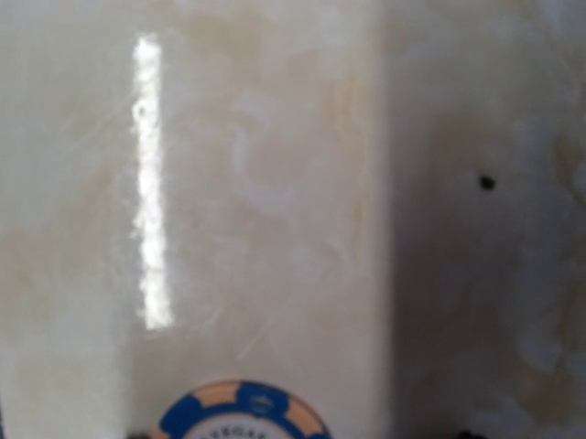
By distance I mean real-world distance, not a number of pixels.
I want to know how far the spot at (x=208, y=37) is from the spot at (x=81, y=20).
About 1.1 inches.

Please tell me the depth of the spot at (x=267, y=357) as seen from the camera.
About 3.6 inches.

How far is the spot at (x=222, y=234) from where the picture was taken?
About 3.6 inches.

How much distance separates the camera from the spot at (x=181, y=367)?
About 3.7 inches.

